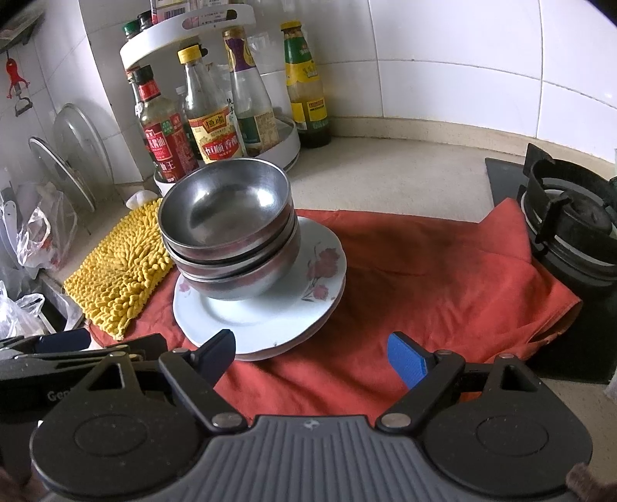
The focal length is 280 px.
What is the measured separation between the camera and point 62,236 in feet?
1.484

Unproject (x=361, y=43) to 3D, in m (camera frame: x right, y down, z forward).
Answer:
(0.100, -0.425, 0.420)

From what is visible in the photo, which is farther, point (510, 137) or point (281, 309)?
point (510, 137)

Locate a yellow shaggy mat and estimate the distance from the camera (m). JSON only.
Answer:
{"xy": [120, 270], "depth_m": 0.373}

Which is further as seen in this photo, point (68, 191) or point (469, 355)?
point (68, 191)

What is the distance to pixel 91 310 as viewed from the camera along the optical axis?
1.043ft

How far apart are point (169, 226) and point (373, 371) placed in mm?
210

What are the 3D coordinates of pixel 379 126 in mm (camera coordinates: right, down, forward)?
(143, -284, 526)

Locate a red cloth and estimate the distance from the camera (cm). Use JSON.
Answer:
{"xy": [424, 270], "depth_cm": 27.4}

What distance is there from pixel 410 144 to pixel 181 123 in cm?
42.0

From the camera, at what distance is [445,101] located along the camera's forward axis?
0.437 m

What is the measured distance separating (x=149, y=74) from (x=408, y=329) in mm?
481

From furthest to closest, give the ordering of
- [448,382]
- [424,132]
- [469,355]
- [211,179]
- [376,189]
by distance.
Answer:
[424,132] > [376,189] > [211,179] > [469,355] > [448,382]

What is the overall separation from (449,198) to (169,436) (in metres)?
0.403

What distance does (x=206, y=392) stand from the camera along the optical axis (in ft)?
0.217

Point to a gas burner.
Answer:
[571,228]

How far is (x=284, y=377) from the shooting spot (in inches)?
8.72

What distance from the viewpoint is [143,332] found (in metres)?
0.293

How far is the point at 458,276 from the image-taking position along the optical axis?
257 mm

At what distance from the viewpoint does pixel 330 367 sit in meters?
0.220
